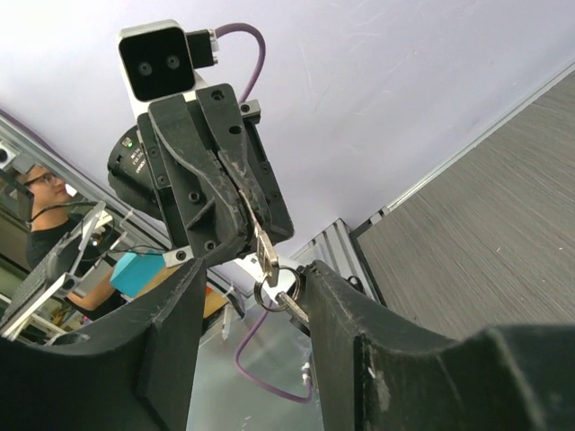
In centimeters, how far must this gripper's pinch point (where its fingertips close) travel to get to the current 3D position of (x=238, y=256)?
4.7

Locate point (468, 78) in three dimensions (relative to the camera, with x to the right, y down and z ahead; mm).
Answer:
(328, -249, 729)

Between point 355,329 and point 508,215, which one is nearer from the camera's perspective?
point 355,329

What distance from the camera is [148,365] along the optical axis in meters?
0.070

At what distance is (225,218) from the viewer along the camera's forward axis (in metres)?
0.177

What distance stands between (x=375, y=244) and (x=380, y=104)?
0.853ft

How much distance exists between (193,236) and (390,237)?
1.743ft

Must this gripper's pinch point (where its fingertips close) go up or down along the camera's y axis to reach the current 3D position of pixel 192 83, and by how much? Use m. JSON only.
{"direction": "up", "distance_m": 0.108}

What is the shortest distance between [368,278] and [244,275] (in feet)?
1.024

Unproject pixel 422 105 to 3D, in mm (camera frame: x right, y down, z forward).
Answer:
(251, -205, 744)

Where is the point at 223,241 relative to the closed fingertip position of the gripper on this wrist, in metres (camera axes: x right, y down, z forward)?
(-0.021, -0.006, 0.057)

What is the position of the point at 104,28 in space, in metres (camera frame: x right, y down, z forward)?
(-0.298, -0.306, 0.614)

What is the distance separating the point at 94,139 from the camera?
70.0cm

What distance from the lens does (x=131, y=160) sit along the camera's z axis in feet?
0.978

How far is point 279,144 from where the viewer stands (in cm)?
75.1

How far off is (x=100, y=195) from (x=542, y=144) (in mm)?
744

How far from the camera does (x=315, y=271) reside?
12.8 cm

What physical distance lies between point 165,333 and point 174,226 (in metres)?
0.153

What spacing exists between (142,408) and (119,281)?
0.861m

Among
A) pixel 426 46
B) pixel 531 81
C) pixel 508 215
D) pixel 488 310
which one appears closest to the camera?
pixel 488 310

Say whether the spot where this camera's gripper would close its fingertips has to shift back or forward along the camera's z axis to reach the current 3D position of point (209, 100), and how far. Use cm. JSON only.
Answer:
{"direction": "forward", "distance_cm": 7.5}

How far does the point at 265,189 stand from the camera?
0.229 metres

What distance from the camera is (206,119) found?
8.48 inches

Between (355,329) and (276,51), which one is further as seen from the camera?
(276,51)

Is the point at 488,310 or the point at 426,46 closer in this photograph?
the point at 488,310

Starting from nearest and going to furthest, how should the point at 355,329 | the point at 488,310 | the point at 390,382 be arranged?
the point at 390,382, the point at 355,329, the point at 488,310

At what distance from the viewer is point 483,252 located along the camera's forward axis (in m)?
0.534
